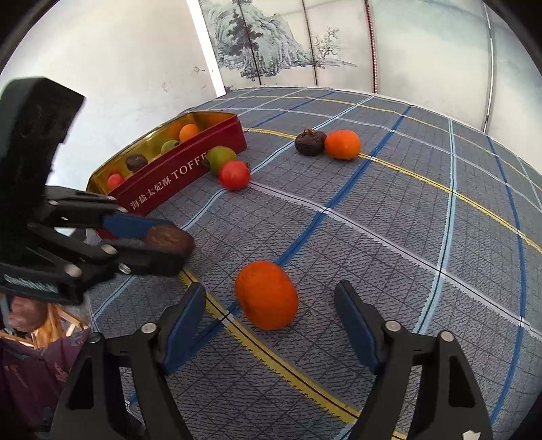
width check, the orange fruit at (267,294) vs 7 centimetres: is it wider No
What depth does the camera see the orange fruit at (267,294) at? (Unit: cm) Around 9.3 centimetres
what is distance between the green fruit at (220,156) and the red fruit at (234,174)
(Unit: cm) Around 3.9 centimetres
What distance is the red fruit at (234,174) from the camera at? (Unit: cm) Around 19.3 centimetres
